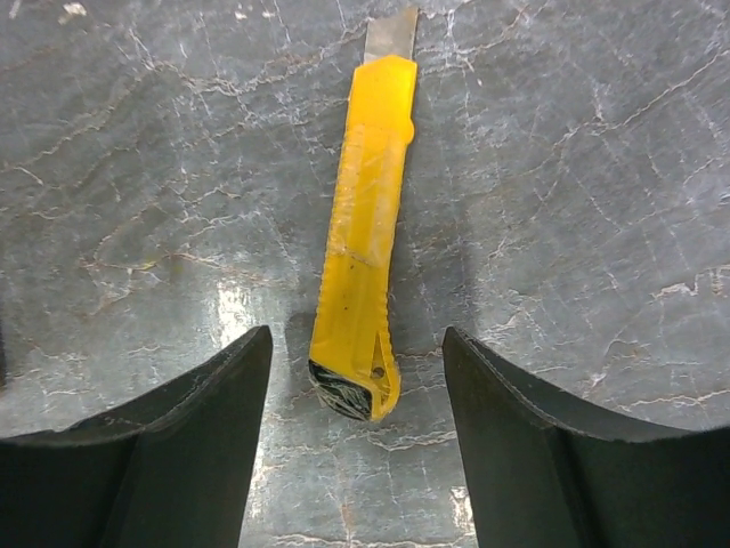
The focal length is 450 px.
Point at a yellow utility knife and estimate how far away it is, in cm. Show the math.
Position in the image: (354, 370)
Edge pixels: (352, 417), (373, 21)
Apparent span = √((373 - 352)² + (417 - 21)²) = 397 px
Actual span ≈ 14.2 cm
Depth = focal length · actual span / apparent span = 450 · 14.2 / 397 = 16.1 cm
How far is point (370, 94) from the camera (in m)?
0.156
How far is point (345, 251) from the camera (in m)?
0.153
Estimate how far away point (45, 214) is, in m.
0.172
